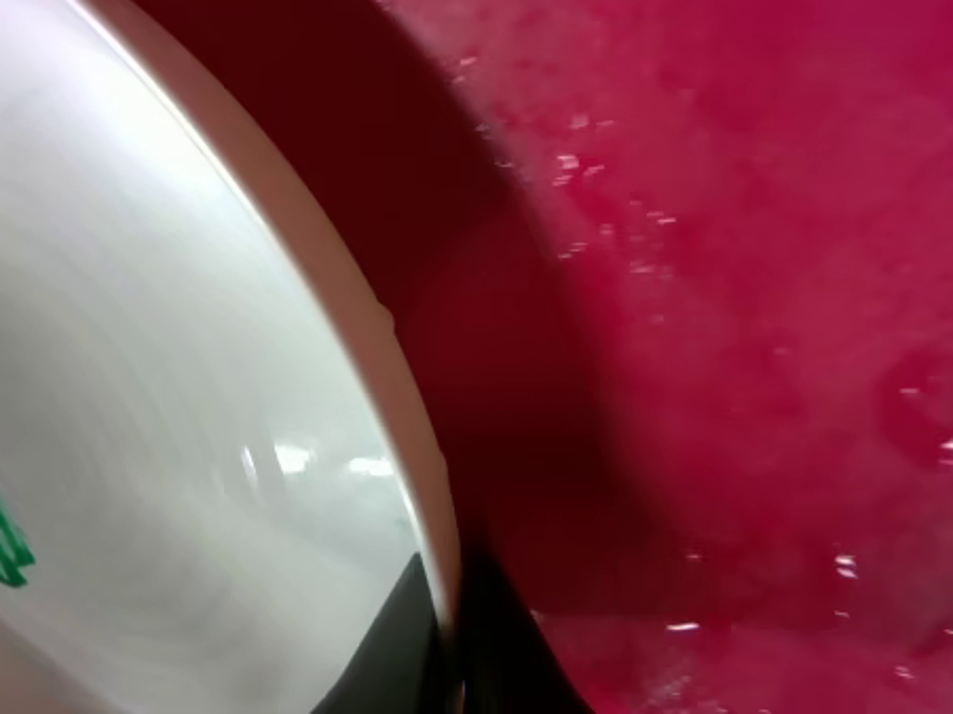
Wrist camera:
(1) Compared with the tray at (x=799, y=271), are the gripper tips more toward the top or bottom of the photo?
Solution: bottom
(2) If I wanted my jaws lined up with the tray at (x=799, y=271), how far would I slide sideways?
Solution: right 3.4 cm
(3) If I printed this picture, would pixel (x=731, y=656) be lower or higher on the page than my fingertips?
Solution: lower
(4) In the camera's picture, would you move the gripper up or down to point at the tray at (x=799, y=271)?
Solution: up
